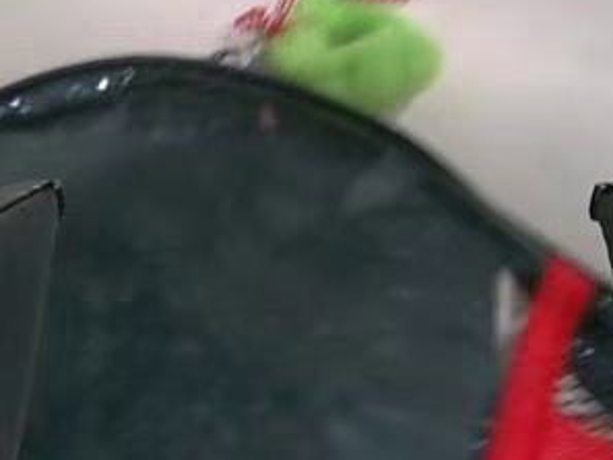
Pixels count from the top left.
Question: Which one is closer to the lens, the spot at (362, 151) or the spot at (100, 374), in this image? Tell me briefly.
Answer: Should be the spot at (100, 374).

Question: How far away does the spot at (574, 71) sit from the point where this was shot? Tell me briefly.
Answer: 28.4 cm from the camera.

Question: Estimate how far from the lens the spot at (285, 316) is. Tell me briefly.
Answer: Somewhere near 19.4 cm.

